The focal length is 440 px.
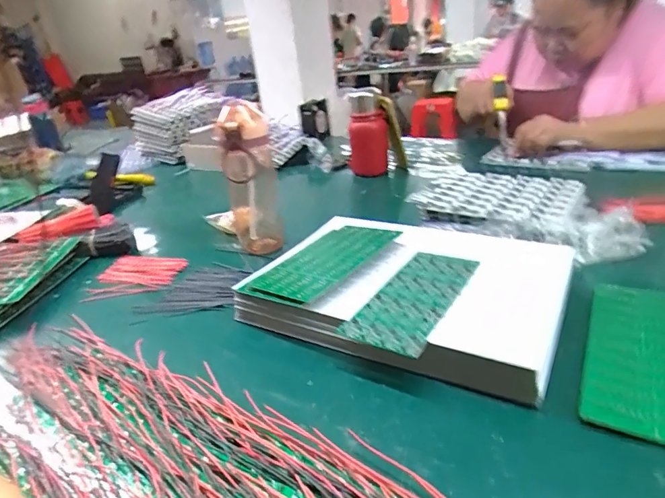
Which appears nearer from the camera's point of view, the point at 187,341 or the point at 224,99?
the point at 187,341

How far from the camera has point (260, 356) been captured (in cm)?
44.5

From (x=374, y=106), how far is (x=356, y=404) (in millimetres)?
723

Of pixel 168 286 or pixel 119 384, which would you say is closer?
pixel 119 384

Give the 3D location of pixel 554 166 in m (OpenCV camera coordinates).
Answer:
(0.433, -0.161, 0.857)

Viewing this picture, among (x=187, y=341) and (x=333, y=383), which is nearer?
(x=333, y=383)

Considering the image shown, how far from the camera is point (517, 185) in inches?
28.35

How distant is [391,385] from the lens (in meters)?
0.394

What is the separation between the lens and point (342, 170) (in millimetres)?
1028

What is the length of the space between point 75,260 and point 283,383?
0.467m

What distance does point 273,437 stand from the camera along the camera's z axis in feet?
1.114

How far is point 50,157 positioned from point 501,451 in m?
1.374

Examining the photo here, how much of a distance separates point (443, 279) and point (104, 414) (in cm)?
35.1

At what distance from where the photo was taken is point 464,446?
32.8 centimetres

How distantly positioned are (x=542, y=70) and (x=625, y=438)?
97.0 centimetres

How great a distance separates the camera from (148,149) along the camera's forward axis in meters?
1.262

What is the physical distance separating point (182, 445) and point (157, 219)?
40.88 inches

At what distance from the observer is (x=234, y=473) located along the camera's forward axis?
31.6 centimetres

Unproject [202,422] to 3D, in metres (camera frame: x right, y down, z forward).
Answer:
(-0.107, 0.142, 0.361)

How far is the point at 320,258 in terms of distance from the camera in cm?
53.4

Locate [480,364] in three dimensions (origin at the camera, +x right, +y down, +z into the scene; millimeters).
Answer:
(123, 96, 364)

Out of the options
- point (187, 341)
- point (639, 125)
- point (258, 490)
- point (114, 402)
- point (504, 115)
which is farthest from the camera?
point (504, 115)

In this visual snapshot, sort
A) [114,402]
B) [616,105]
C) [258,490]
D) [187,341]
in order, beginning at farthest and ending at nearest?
[616,105] > [187,341] > [114,402] > [258,490]
